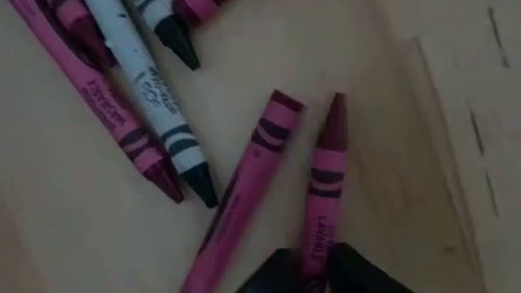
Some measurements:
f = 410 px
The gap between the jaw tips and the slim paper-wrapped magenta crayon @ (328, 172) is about 2.8 cm.
